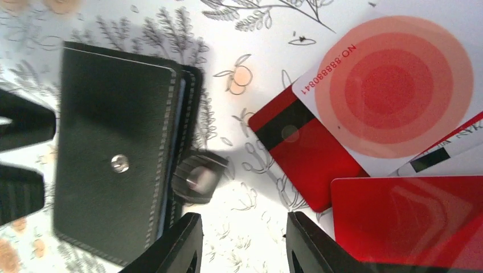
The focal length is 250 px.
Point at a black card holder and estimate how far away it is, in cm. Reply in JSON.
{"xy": [130, 99], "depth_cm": 11.1}
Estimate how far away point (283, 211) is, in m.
0.115
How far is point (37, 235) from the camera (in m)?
0.172
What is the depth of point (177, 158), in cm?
12.0
